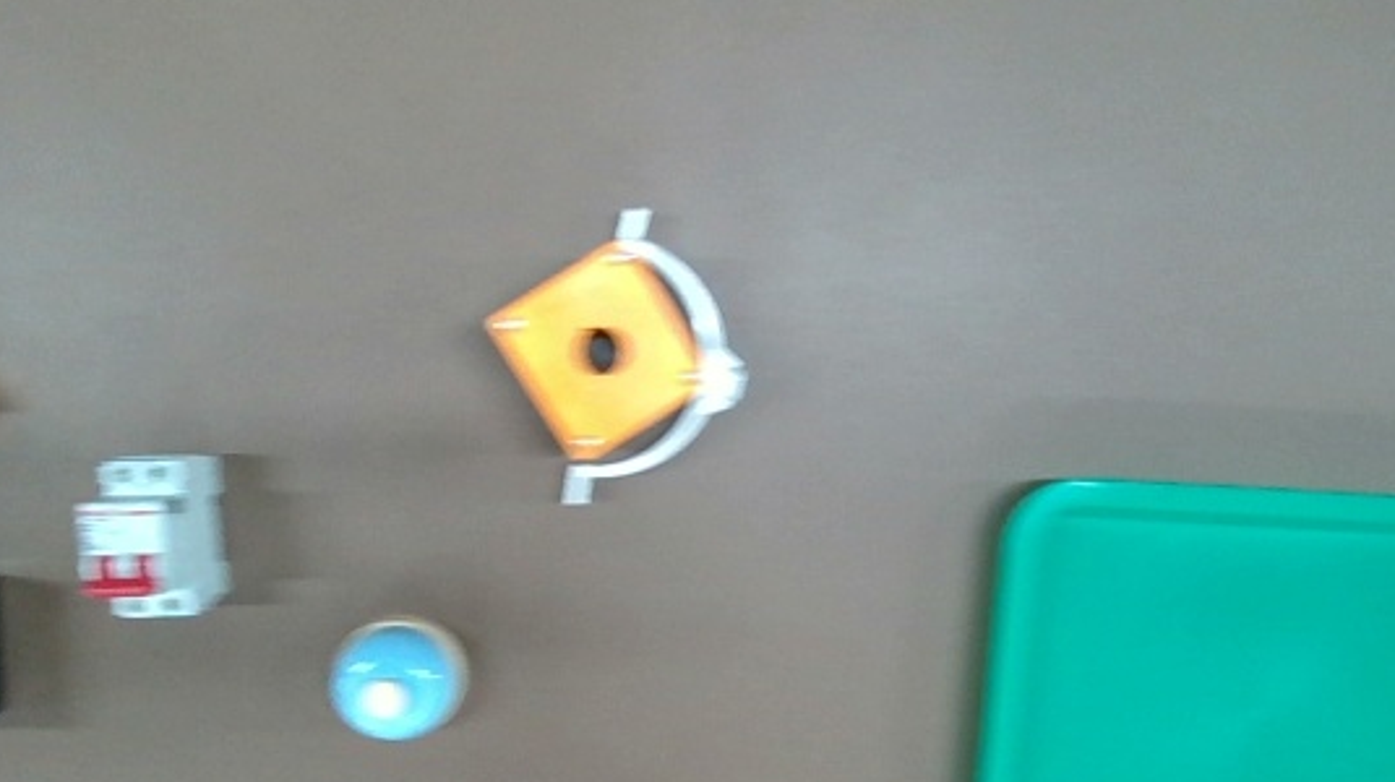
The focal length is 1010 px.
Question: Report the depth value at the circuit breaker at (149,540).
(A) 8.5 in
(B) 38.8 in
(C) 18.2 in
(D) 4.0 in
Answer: C

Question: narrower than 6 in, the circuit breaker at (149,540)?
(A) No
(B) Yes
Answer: B

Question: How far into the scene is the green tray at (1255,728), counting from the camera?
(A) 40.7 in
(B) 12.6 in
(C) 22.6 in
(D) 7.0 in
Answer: C

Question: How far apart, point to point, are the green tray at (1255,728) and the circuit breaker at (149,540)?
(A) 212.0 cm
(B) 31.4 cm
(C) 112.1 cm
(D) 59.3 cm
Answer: D

